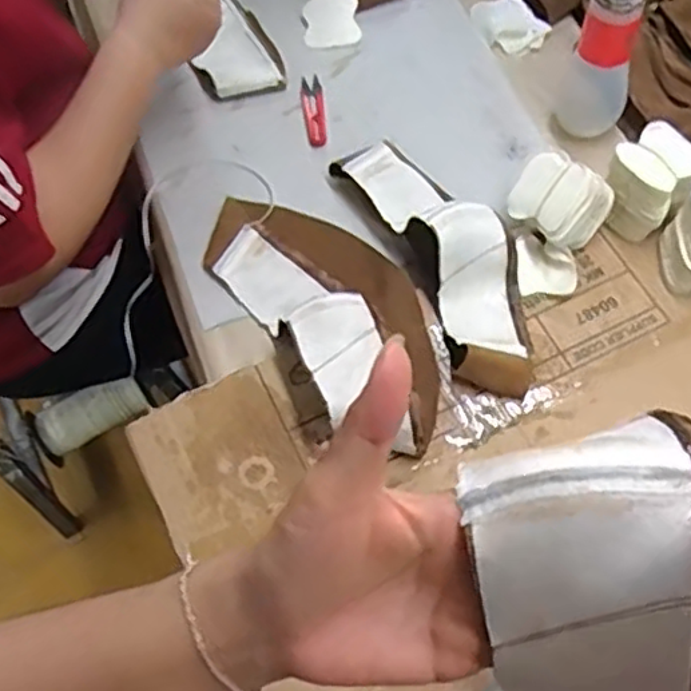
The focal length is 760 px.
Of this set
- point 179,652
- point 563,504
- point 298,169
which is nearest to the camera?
point 563,504

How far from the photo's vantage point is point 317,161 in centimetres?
80.9

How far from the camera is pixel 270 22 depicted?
0.904 meters

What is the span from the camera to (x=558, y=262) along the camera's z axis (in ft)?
2.370

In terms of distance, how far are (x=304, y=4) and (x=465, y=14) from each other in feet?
0.626

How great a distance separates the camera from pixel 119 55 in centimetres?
69.1

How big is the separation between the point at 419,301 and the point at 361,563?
0.474m

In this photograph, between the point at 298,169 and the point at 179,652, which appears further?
the point at 298,169

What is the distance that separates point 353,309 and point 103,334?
1.135 ft

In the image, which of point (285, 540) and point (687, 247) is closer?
point (285, 540)

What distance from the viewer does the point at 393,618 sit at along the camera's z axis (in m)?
0.276

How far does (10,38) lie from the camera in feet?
2.098

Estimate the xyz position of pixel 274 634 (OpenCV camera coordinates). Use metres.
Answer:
(-0.025, 0.103, 0.273)

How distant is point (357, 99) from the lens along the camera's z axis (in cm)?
84.5

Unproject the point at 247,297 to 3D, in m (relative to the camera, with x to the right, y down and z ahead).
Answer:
(-0.093, -0.046, 0.741)

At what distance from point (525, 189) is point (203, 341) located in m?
0.339

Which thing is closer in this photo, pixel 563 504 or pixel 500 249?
pixel 563 504

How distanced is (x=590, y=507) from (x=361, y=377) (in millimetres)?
429

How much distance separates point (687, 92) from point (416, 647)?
718mm

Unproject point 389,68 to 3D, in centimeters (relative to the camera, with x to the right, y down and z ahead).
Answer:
(5.0, -30.9, 86.0)

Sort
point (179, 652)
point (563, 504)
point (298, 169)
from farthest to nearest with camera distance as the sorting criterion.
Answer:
1. point (298, 169)
2. point (179, 652)
3. point (563, 504)

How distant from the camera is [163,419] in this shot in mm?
677

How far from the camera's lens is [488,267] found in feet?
2.321
